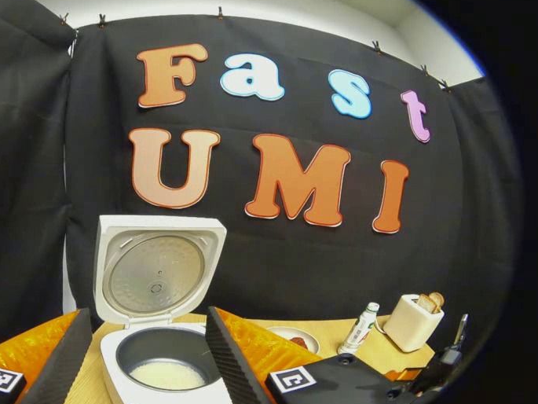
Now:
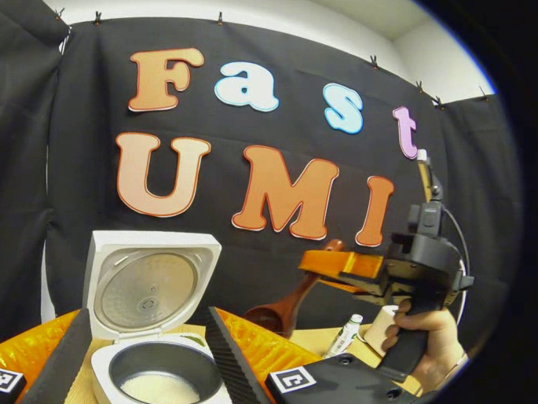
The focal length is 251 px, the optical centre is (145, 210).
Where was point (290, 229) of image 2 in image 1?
[304, 216]
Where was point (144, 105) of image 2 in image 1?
[154, 101]
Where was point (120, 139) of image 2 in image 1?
[132, 135]
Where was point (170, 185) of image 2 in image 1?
[182, 176]
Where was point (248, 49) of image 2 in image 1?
[250, 41]
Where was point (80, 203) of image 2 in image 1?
[97, 197]
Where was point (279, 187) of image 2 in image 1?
[291, 174]
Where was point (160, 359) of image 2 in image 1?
[168, 345]
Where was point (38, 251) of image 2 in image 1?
[58, 246]
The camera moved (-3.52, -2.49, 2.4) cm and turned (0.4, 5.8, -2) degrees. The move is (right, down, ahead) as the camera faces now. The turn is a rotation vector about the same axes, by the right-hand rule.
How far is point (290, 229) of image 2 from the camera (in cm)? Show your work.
In image 1: (304, 216)
Lens distortion: too large to triangulate
Depth by eye ≈ 76.9 cm
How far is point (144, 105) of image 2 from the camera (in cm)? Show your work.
In image 1: (154, 101)
Lens distortion: too large to triangulate
Depth by eye ≈ 83.0 cm
